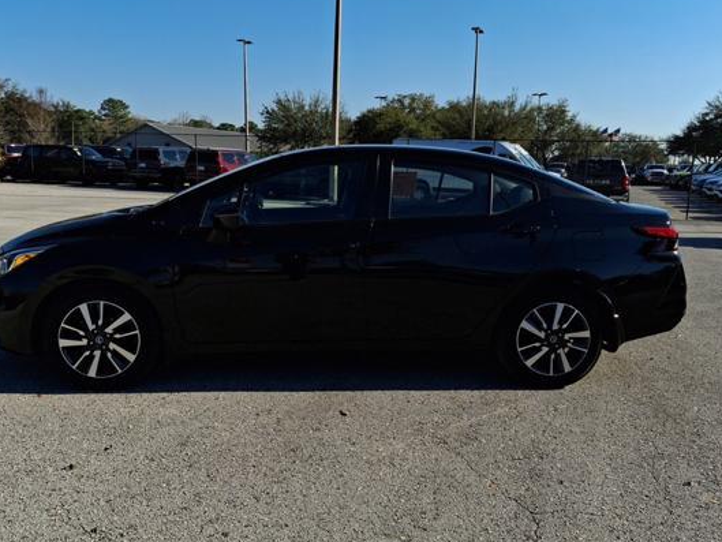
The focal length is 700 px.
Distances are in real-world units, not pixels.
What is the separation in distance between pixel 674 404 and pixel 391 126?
151 feet

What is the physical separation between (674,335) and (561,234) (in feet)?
7.54

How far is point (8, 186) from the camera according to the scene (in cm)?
2910

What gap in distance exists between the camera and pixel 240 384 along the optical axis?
4837mm

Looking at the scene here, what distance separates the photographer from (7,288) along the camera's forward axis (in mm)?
4549

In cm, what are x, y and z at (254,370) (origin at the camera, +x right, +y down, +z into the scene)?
(-78, 73, 512)

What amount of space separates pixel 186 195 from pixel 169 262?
1.53ft

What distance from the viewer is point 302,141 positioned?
42.5 m

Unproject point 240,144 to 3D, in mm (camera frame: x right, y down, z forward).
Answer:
(-11588, -12231, 67939)

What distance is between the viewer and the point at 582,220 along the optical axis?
16.0 ft

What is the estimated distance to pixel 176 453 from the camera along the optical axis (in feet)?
12.3

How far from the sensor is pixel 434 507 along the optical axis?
10.7 ft

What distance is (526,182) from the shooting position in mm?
4890

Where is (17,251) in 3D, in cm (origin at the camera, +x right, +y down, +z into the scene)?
(-228, -13, 463)

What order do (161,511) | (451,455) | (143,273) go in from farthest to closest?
(143,273) > (451,455) > (161,511)

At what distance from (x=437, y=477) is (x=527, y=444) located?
704 millimetres

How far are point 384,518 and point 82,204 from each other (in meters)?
19.7

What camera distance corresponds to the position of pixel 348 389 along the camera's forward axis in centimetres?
478

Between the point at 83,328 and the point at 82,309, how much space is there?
0.42 ft

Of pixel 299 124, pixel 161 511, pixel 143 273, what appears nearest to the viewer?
pixel 161 511

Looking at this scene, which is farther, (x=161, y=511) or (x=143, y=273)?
(x=143, y=273)

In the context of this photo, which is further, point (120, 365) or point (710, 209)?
point (710, 209)

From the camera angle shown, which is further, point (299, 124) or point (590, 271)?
point (299, 124)
